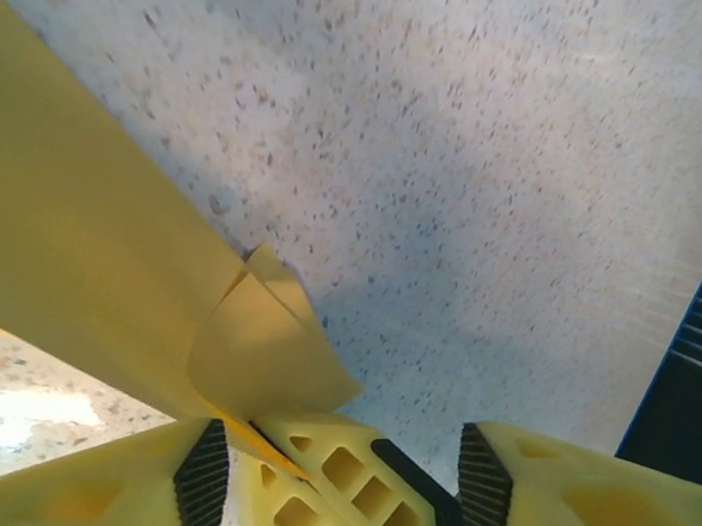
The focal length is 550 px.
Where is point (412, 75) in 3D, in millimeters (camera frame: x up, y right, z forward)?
(69, 23, 200)

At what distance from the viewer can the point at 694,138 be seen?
447 mm

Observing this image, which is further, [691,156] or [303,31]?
[691,156]

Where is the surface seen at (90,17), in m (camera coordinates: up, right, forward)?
(0.056, -0.060, 0.121)

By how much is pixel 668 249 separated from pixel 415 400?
35.2 cm

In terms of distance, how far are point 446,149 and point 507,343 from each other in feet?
0.513

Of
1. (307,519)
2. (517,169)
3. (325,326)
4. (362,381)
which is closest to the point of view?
(307,519)

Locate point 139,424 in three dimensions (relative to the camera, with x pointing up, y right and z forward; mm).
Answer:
(-51, -67, 172)

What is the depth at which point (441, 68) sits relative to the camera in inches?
8.20

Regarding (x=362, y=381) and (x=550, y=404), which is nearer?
(x=362, y=381)

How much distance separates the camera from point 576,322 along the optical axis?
1.340 ft

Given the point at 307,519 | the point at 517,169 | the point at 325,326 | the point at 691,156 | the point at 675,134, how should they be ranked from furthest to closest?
the point at 691,156 > the point at 675,134 > the point at 517,169 > the point at 325,326 > the point at 307,519

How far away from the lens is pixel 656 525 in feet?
0.213

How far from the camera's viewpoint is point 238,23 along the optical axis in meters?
0.146

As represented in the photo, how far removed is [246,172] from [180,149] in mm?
23

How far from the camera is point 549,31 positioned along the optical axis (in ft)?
0.820

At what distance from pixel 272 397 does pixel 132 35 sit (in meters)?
0.125

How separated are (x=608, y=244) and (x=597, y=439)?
0.270 metres

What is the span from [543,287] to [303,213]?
21.2 cm

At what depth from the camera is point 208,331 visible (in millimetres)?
172

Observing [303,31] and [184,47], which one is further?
[303,31]

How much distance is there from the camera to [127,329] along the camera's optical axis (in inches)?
6.04

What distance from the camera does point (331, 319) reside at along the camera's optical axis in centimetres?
21.8
